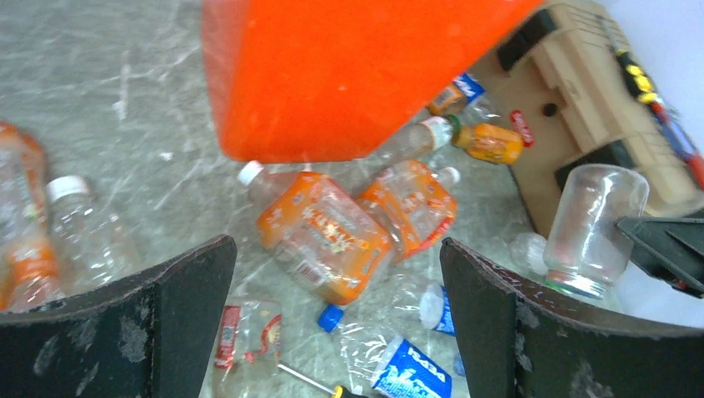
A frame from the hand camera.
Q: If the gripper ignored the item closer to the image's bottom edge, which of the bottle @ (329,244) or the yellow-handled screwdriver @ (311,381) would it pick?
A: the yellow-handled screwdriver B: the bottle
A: B: the bottle
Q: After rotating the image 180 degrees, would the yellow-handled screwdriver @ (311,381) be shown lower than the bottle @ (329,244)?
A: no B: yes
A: A: no
